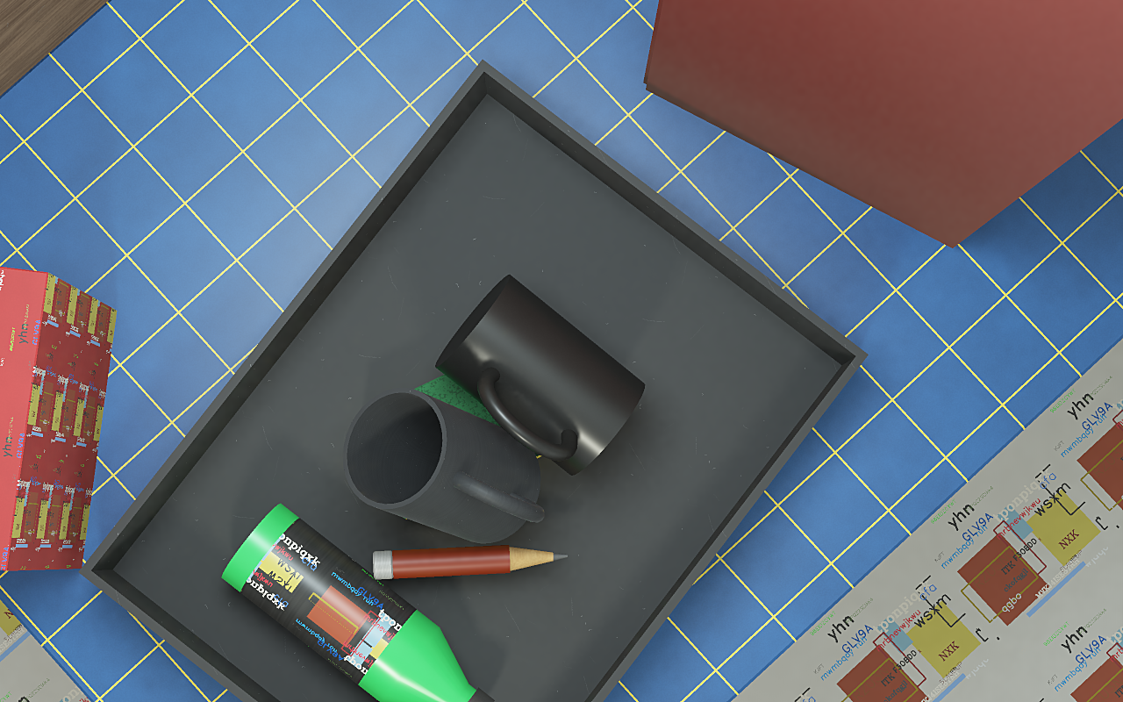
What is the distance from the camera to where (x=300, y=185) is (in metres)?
1.546

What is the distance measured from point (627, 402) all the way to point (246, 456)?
0.260m

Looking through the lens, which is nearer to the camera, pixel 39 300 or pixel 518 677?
pixel 39 300

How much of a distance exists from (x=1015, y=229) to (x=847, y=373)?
172mm

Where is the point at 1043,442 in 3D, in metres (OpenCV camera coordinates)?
(0.465, 0.088, 2.299)

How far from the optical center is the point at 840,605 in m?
2.285

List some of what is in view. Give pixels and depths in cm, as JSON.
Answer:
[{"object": "mug", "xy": [465, 479], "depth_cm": 137.0}]

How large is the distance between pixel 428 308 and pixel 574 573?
19.4cm

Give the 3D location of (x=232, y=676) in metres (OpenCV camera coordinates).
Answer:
(-0.202, 0.200, 1.465)

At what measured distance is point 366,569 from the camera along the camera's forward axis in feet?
4.898

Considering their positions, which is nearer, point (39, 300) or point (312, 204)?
point (39, 300)

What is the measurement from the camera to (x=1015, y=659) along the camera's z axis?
7.485ft

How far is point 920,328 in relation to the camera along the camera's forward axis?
1539mm

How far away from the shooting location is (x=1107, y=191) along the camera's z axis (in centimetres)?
154.7

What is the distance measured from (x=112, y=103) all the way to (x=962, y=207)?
55.2 cm

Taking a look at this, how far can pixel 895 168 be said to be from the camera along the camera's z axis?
1.406 m

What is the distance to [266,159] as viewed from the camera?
154.7 centimetres

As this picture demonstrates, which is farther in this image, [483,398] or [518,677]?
[518,677]
